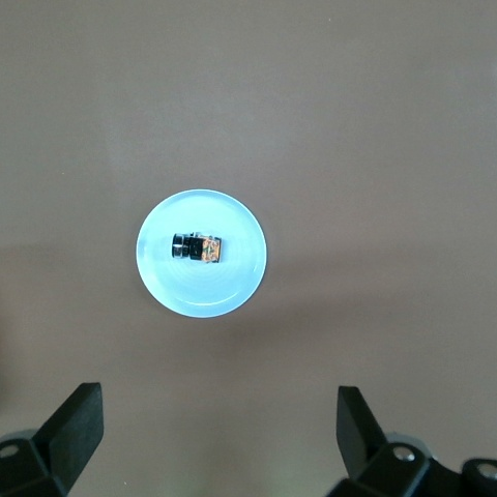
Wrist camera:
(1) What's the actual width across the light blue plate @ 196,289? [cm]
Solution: 18.4 cm
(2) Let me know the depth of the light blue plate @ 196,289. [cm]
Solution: 58.9 cm
